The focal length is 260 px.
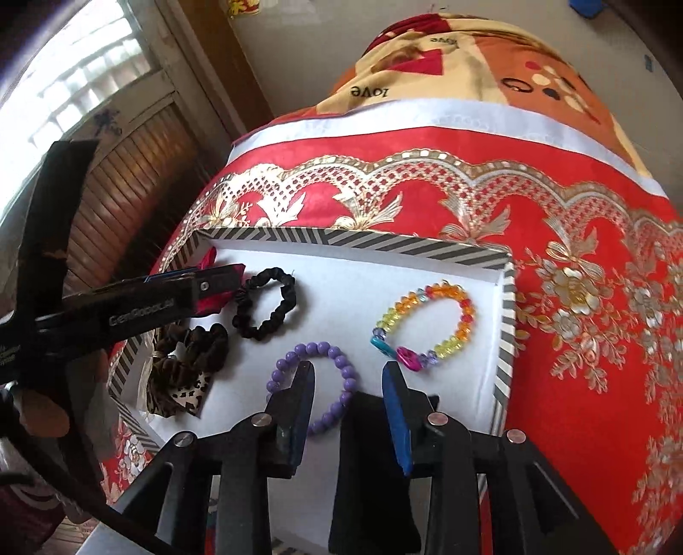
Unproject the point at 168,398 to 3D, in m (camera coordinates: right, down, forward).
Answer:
(-0.159, 0.086, 0.189)

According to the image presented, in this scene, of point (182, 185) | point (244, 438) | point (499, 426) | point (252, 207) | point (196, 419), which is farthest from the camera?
point (182, 185)

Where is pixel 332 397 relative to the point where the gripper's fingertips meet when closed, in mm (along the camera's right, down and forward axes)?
(-9, 29, 43)

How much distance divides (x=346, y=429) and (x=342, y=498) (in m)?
0.04

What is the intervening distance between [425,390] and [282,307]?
12.5 cm

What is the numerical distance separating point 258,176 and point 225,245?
113 millimetres

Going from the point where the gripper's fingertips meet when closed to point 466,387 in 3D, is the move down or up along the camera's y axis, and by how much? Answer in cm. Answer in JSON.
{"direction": "down", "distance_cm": 1.9}

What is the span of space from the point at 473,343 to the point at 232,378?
0.19 m

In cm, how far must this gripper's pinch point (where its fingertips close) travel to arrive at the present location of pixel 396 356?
5.3

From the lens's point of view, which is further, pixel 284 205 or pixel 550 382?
pixel 284 205

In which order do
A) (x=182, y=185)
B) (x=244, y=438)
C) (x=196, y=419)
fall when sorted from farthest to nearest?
(x=182, y=185), (x=196, y=419), (x=244, y=438)

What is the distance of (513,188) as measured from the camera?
0.662ft

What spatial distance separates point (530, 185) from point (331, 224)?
21.4 centimetres

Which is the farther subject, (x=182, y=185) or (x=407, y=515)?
(x=182, y=185)

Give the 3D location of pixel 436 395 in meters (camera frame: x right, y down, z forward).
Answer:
(0.060, 0.059, 0.155)

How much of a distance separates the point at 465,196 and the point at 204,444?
0.868 ft

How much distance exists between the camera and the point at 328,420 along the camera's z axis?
0.523ft

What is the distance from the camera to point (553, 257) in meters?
0.18

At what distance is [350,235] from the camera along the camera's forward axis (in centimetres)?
20.3

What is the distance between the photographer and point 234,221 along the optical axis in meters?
0.32

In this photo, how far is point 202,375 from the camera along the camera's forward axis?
0.20 metres

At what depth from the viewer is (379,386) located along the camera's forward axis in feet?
0.55

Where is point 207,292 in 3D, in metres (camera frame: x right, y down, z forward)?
(-0.088, -0.007, 0.154)

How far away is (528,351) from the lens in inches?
5.99

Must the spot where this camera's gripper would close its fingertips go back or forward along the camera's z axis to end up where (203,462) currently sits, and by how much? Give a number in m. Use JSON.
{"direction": "back", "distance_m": 0.069}

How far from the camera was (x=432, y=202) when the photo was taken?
0.749 ft

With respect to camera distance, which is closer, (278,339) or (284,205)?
(278,339)
